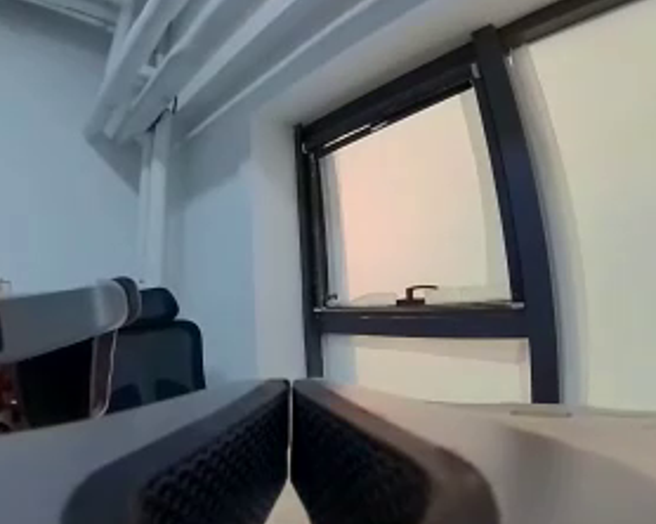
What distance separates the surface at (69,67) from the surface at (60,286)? approx. 1.39 m
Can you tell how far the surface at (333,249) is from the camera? approx. 1.55 m
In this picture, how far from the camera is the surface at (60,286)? approx. 1.67 m
